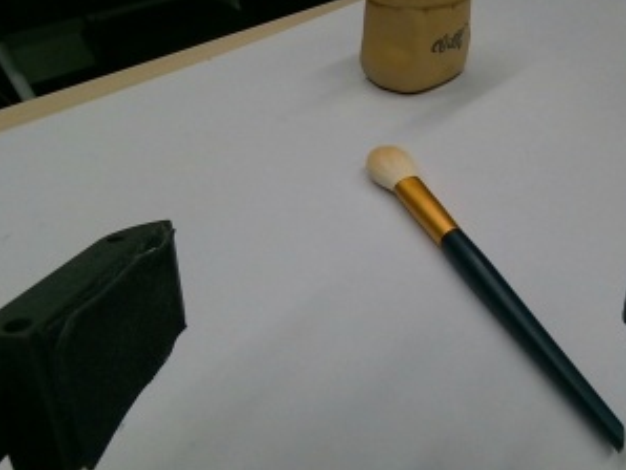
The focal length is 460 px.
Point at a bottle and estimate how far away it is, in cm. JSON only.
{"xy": [416, 24], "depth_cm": 30.3}
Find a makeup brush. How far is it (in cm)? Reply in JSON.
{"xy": [391, 166], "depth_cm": 24.3}
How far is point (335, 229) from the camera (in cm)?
22.8
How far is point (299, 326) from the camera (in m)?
0.185
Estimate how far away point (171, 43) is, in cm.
107.3
